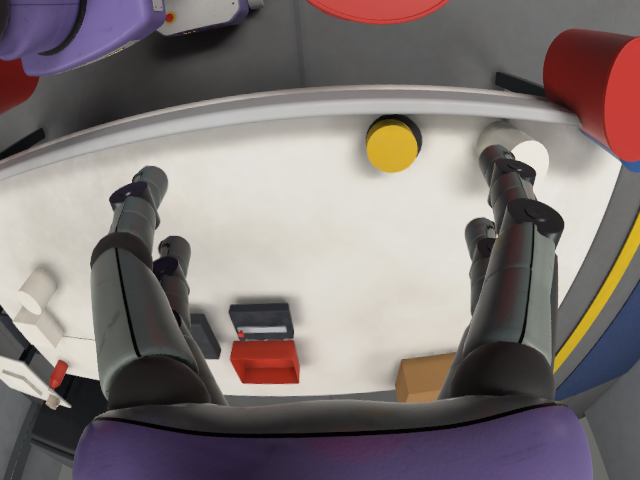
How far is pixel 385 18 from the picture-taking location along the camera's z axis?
1.096 ft

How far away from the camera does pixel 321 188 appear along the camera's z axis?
725 mm

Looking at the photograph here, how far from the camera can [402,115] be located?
61.0cm

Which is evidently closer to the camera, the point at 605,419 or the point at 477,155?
the point at 477,155

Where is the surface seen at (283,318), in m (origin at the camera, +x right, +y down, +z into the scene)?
(-0.106, 0.228, 0.913)

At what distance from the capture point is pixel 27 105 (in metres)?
1.180

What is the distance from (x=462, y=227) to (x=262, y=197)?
1.701ft

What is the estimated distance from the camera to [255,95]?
1.980ft

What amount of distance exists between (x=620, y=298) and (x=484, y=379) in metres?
3.919

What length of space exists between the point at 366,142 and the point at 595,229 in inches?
34.22

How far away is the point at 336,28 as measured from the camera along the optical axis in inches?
44.64

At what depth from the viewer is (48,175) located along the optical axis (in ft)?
2.174

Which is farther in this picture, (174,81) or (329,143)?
(174,81)

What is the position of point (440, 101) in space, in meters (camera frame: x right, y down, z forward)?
(0.208, -0.239, 0.492)

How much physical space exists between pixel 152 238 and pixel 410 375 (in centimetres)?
118.6

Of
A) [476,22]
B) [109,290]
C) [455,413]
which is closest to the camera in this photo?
[455,413]

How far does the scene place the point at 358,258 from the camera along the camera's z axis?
850mm

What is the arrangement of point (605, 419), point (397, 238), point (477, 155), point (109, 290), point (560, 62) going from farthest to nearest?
point (605, 419) → point (397, 238) → point (477, 155) → point (560, 62) → point (109, 290)

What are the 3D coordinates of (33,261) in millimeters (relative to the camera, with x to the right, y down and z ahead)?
(-1053, 79, 849)

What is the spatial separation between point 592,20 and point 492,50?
71.7 centimetres

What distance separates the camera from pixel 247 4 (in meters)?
0.981

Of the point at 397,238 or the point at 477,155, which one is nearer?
the point at 477,155

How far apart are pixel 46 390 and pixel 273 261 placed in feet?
7.979
